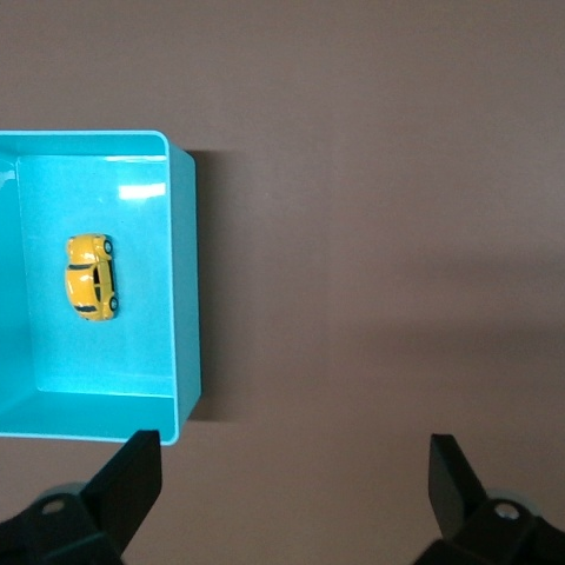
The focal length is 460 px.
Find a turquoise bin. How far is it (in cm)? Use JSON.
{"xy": [45, 371], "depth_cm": 58.7}
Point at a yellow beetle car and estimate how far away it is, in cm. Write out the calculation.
Pixel: (90, 283)
Edges: (86, 234), (94, 321)
Size in pixels = √((94 - 86)² + (321 - 234)²) = 87 px
Actual size ≈ 10.4 cm
Depth = focal length × actual size / size in pixels = 460 × 10.4 / 87 = 55.0 cm
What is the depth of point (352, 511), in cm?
58.3
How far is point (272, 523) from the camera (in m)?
0.59
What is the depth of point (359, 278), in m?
0.54
